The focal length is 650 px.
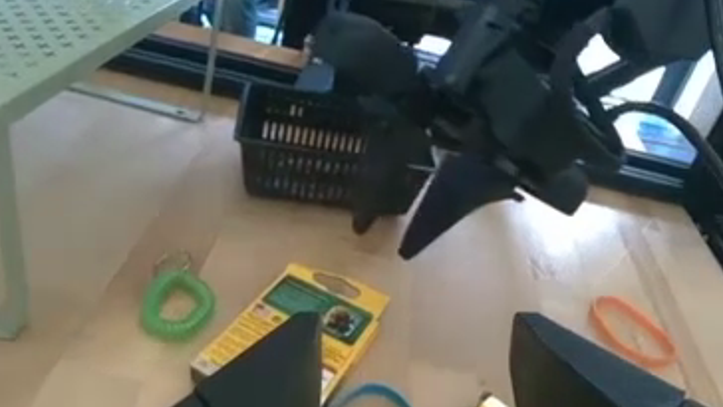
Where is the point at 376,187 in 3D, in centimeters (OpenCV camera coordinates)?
(1.0, -1.1, 45.5)

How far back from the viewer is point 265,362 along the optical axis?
83mm

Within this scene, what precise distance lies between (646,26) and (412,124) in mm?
121

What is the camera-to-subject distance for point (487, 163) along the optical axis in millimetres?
377

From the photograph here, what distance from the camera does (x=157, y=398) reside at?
322mm

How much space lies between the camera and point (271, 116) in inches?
22.09

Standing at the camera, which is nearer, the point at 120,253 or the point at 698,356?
the point at 120,253

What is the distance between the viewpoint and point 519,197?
1.251 feet

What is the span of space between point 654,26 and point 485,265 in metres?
0.244

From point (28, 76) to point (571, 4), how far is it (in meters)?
0.260

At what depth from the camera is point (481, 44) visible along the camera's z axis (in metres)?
0.345

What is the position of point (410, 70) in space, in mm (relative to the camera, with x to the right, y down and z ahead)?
(25, -68, 333)

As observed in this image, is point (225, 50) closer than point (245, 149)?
No

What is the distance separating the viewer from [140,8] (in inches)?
15.60

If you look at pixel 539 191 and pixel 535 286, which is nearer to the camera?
pixel 539 191

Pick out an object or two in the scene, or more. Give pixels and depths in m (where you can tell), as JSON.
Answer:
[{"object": "wooden table", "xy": [94, 245], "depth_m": 0.410}, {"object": "green rubber band", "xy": [175, 302]}, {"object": "dark basket", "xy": [312, 155], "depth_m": 0.471}, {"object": "yellow-and-green crayon box", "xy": [334, 298], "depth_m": 0.398}]

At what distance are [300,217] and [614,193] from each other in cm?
34.2

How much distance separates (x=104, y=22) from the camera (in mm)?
364
